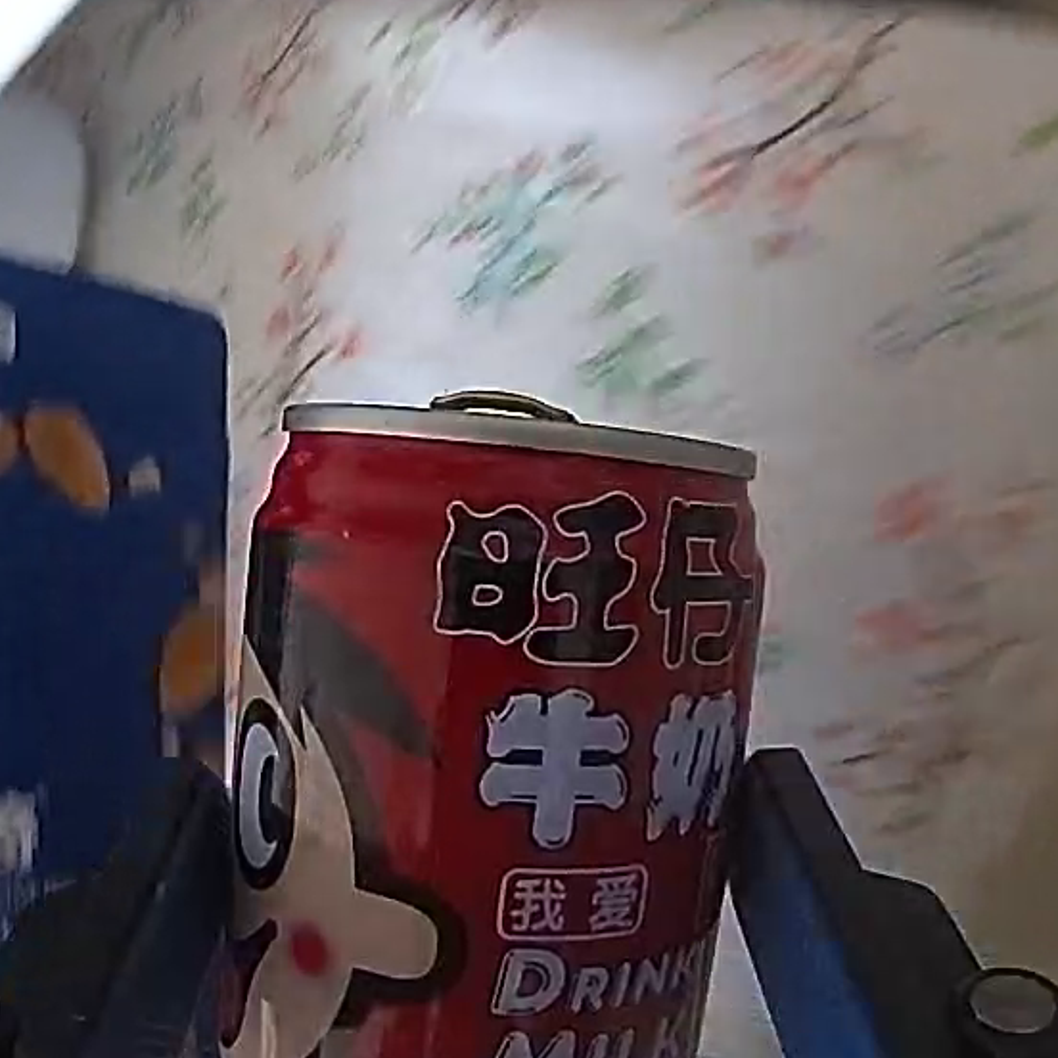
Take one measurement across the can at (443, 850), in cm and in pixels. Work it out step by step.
Physical size ≈ 4.3 cm
Edges: (240, 835), (721, 871)
Size in pixels = √((721 - 240)² + (871 - 835)²) = 482 px
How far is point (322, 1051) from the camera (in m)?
0.094
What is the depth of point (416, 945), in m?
0.092
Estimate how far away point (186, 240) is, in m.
0.374
